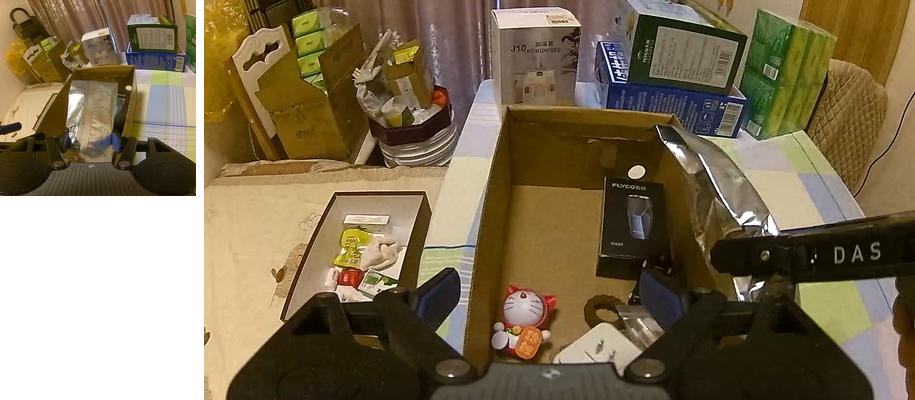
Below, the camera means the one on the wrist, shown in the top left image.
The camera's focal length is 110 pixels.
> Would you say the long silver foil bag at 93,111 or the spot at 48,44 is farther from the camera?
The spot at 48,44.
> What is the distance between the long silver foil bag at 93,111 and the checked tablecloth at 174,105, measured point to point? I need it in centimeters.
About 32 centimeters.
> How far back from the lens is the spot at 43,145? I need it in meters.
About 0.08 meters.
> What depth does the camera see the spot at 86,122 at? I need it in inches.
About 5 inches.
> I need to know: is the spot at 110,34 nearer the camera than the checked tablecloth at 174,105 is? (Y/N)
N.
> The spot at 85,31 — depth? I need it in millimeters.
About 1358 millimeters.
